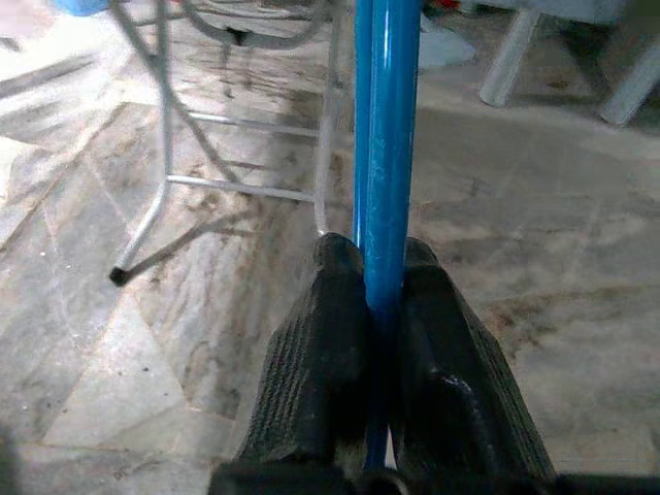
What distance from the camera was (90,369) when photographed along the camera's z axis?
766 mm

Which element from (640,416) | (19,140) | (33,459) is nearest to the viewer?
(33,459)

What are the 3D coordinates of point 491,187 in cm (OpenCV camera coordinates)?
(42.9, -15.0, 110.4)

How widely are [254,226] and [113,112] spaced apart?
1.819ft

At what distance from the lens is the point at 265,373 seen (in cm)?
6.0

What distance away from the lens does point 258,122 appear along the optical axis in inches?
45.33

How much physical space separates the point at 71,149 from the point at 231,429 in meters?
0.812

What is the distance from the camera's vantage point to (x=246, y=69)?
1.300 meters

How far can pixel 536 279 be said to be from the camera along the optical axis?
0.955 meters

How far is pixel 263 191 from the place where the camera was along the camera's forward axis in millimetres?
963

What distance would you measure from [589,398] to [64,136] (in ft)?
4.445

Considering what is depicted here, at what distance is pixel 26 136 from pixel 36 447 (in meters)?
0.773

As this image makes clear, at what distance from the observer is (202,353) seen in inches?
31.48

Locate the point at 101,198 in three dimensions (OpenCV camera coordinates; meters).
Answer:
(-0.532, -0.106, 0.978)

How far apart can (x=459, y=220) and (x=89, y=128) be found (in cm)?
98.9

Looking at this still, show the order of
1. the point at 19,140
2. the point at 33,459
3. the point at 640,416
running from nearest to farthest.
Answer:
the point at 33,459
the point at 640,416
the point at 19,140

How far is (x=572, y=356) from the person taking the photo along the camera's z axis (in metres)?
0.863

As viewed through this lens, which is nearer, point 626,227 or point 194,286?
point 194,286

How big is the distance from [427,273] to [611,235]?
1202mm

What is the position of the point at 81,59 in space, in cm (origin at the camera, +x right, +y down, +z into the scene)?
(-74.7, -55.9, 126.4)

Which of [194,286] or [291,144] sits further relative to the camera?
[291,144]

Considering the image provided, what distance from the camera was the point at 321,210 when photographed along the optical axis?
0.865m

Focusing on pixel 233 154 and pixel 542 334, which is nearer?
pixel 542 334
